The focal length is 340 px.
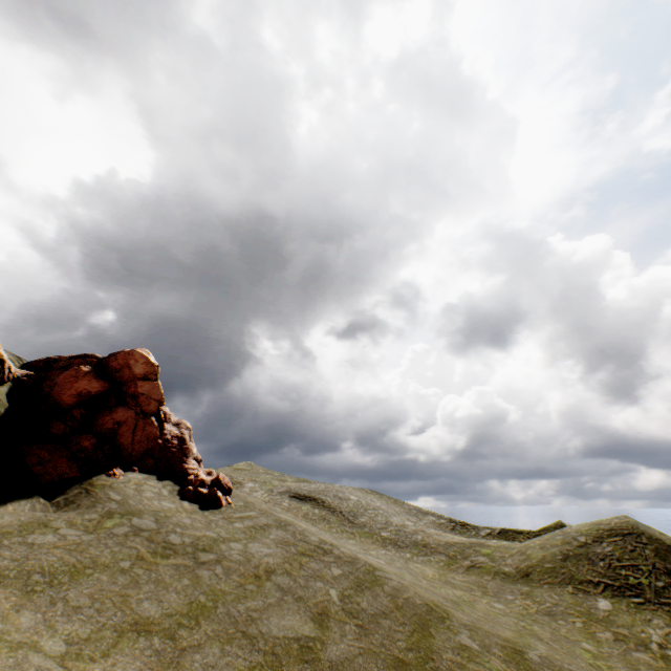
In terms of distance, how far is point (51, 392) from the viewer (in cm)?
2091

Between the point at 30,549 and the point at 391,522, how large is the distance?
35.1 metres

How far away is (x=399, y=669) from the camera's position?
11.5 meters

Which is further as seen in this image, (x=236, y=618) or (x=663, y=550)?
(x=663, y=550)

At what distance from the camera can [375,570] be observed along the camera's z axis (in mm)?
17203

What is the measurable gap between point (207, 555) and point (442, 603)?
38.6ft

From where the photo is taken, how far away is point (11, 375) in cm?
1914

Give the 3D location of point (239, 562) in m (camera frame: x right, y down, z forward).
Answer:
(-4.33, 10.25, 15.15)

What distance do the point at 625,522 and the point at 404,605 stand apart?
89.1ft

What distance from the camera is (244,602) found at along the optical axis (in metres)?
12.8

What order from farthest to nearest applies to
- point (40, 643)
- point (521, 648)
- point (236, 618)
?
1. point (521, 648)
2. point (236, 618)
3. point (40, 643)

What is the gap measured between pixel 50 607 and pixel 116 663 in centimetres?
268

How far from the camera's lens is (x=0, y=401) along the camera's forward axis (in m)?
17.6

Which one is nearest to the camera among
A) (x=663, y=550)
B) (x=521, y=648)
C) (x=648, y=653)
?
(x=521, y=648)

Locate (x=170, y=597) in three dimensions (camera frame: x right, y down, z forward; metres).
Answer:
(-5.83, 9.24, 11.85)

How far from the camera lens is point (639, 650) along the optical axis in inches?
716

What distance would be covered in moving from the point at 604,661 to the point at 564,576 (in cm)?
995

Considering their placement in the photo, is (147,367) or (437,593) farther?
(147,367)

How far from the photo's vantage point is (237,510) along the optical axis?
67.8 feet

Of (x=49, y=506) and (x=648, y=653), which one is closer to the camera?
(x=49, y=506)

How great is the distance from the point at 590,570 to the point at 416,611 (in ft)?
63.0

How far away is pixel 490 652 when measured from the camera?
531 inches

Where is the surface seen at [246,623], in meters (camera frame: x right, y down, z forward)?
(-3.11, 10.09, 11.77)
